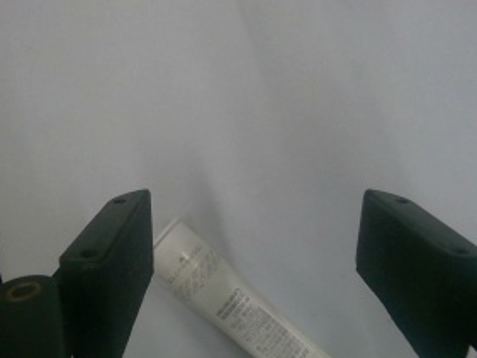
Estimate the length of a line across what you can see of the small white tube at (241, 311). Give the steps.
True span ~ 1.9 cm
Opposite edges: (223, 332), (257, 296)
Span in the image = sqrt((257 - 223)**2 + (332 - 296)**2) = 50 px
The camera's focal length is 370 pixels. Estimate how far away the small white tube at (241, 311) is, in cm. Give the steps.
Depth = focal length * true span / span in the image = 370 * 1.9 / 50 = 14.1 cm
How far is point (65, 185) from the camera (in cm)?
16.4
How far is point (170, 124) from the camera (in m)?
0.17
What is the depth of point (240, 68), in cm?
17.8
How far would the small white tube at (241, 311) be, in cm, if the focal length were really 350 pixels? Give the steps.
Depth = focal length * true span / span in the image = 350 * 1.9 / 50 = 13.3 cm
